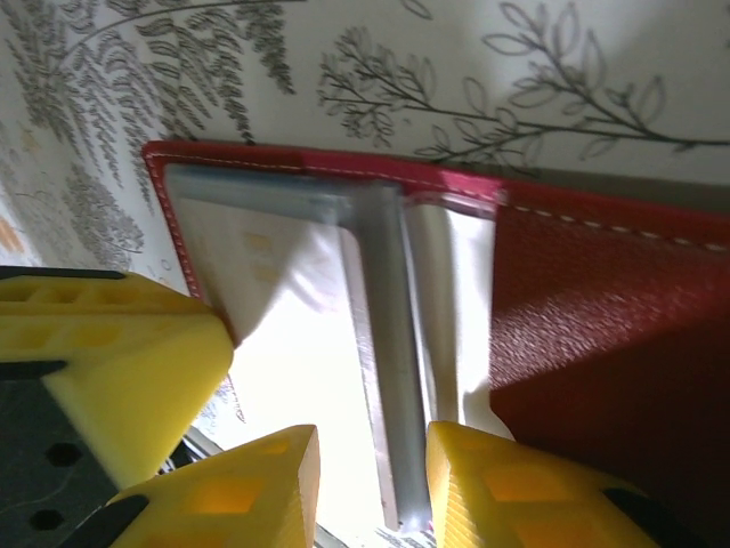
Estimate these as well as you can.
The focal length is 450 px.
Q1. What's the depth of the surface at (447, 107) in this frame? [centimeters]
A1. That's 6.6 centimeters.

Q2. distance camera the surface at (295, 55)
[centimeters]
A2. That's 7.9 centimeters.

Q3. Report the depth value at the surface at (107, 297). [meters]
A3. About 0.119 meters from the camera.

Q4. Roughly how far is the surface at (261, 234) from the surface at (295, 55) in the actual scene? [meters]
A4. Around 0.035 meters.

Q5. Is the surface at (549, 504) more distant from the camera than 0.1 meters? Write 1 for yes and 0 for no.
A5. 0

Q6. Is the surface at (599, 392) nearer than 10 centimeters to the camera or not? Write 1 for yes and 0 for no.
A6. 1

